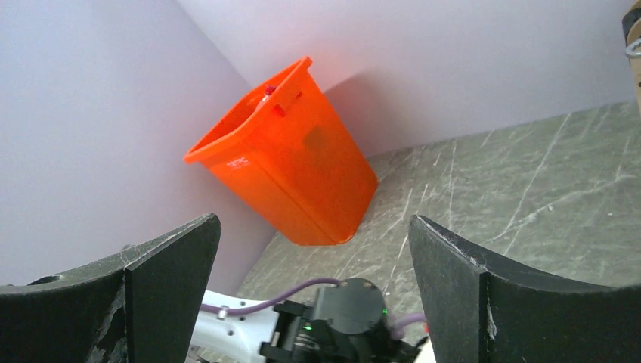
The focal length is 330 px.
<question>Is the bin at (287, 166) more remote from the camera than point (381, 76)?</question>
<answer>no</answer>
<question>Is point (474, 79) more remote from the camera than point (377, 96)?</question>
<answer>no</answer>
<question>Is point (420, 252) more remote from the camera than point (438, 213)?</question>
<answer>no</answer>
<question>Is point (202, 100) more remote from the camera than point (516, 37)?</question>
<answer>yes</answer>
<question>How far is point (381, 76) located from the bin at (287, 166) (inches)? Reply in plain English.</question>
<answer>The distance is about 13.9 inches.</answer>
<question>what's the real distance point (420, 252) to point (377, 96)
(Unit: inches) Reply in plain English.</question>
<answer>Straight line: 31.4 inches.</answer>
